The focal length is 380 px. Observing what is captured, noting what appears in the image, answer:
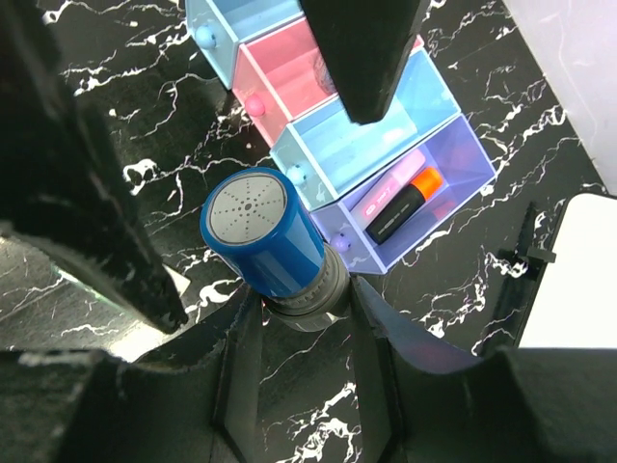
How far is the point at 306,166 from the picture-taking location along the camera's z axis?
327 mm

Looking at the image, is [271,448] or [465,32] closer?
[271,448]

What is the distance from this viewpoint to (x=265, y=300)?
129 millimetres

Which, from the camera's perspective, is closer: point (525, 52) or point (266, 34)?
point (266, 34)

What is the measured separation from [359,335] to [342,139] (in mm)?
317

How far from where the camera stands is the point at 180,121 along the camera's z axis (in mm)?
360

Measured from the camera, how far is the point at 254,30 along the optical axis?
1.271 feet

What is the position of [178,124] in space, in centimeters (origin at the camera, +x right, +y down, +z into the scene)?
(-12.7, -10.6, 35.9)

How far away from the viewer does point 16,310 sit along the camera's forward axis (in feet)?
1.002

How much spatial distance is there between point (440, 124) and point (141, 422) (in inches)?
14.54

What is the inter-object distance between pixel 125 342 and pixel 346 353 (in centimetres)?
20.9

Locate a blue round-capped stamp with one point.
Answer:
(258, 232)

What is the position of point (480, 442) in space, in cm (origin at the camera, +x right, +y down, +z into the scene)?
(1.9, 2.3, 4.2)

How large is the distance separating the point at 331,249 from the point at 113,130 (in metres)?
0.297

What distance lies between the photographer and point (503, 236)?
0.464 metres

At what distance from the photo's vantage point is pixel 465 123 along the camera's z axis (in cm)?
37.1

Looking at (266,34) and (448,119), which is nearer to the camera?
(266,34)

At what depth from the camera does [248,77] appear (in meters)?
0.329

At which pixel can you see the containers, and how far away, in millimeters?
(301, 145), 312 millimeters
